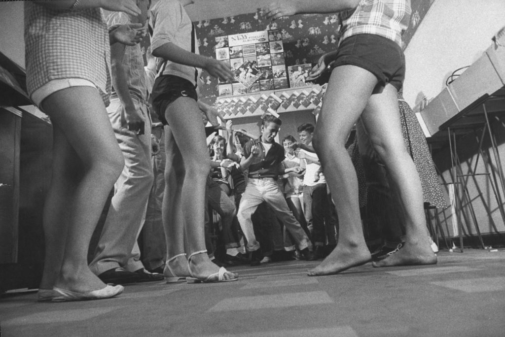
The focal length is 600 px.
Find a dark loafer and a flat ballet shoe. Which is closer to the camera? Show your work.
Dark loafer: at (119, 276), depth: about 261.8 cm
Flat ballet shoe: at (87, 294), depth: about 188.3 cm
Comparison: 188.3 < 261.8
Closer to the camera: flat ballet shoe
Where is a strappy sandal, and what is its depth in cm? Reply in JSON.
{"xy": [210, 276], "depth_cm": 221.7}
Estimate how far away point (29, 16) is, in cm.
204.0
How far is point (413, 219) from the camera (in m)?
2.243
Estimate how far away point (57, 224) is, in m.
2.104
